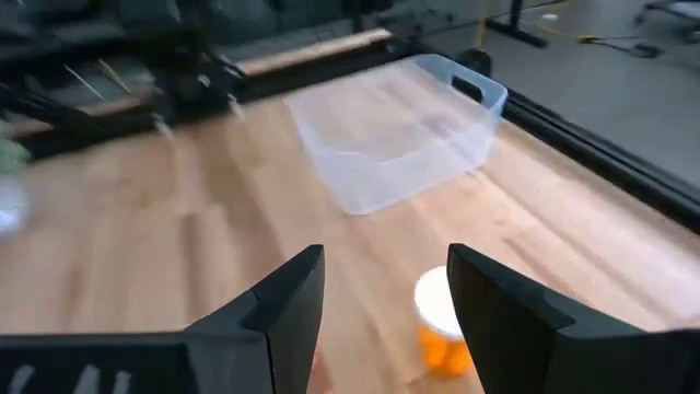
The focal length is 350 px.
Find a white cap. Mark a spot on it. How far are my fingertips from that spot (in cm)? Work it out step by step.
Where the fingertips would meet: at (393, 257), depth ≈ 10.9 cm
White cap: at (431, 296), depth ≈ 20.0 cm
Forward = object depth - fingertip depth = 20.0 - 10.9 = 9.1 cm
Right of the fingertips ≈ 3.0 cm
Down from the fingertips ≈ 3.8 cm
Straight-line distance = sqrt(forward^2 + right^2 + down^2) = sqrt(9.1^2 + 3.0^2 + 3.8^2) = 10.3 cm
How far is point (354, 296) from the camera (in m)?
0.278
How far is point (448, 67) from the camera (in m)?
0.407
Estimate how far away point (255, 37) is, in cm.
315.0
